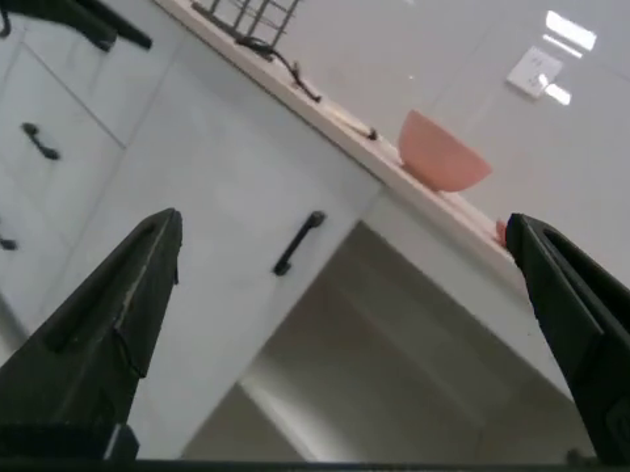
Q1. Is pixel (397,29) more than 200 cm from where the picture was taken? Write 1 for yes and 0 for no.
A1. 0

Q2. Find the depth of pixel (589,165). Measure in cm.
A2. 91.3 cm.

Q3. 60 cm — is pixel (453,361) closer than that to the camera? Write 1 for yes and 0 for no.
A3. 0

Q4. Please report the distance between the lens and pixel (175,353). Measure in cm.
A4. 67.0 cm.

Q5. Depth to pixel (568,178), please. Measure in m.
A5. 0.930 m.

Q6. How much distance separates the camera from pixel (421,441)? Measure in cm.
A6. 80.3 cm.

